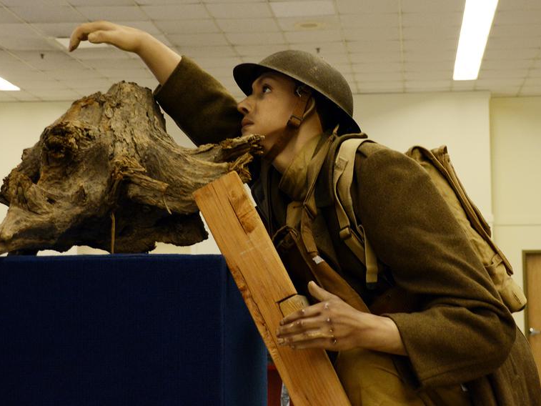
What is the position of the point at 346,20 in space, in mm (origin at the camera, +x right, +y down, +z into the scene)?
(870, -2098, 8912)

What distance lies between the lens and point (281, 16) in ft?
28.7

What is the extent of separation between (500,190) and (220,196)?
11.4 m

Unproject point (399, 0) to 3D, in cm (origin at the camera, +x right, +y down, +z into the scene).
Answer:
(136, -215, 824)

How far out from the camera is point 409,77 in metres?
11.4

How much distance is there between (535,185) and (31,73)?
7.90 m

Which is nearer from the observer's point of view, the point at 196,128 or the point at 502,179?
the point at 196,128

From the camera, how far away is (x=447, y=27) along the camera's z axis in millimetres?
9094

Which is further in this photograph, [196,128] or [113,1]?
[113,1]

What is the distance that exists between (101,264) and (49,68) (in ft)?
32.6

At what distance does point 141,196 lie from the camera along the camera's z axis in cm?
184

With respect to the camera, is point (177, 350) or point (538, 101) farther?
point (538, 101)

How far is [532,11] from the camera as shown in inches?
339

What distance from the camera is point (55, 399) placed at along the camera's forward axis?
5.17 feet

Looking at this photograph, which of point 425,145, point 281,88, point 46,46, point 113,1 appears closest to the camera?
point 281,88

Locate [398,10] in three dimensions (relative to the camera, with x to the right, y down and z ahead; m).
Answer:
(1.41, -2.12, 8.56)

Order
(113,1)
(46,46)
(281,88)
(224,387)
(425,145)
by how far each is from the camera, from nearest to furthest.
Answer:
(224,387) → (281,88) → (113,1) → (46,46) → (425,145)

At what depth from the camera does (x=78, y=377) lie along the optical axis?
5.14ft

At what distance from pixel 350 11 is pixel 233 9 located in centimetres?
130

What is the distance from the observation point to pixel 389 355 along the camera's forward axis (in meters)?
1.68

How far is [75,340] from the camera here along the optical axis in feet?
5.17

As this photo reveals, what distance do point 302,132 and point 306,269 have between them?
1.39 feet

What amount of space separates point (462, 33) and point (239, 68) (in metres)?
7.77
